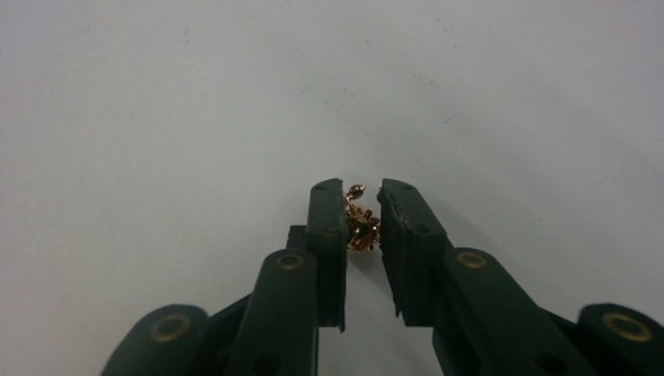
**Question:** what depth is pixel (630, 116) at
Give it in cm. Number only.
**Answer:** 12.5

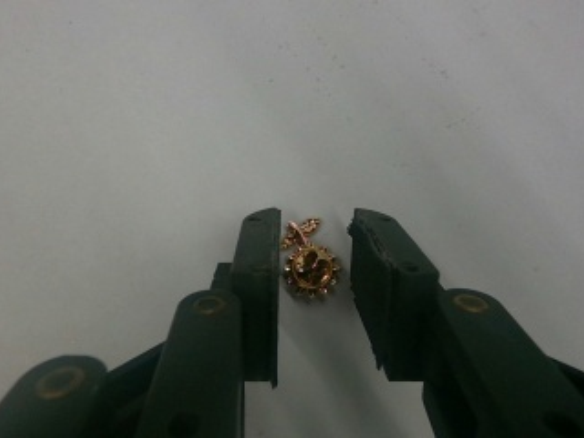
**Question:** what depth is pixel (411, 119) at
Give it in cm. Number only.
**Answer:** 12.0

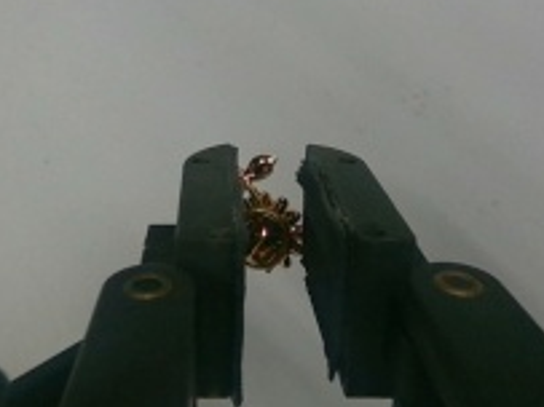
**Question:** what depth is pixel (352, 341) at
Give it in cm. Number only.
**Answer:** 8.1

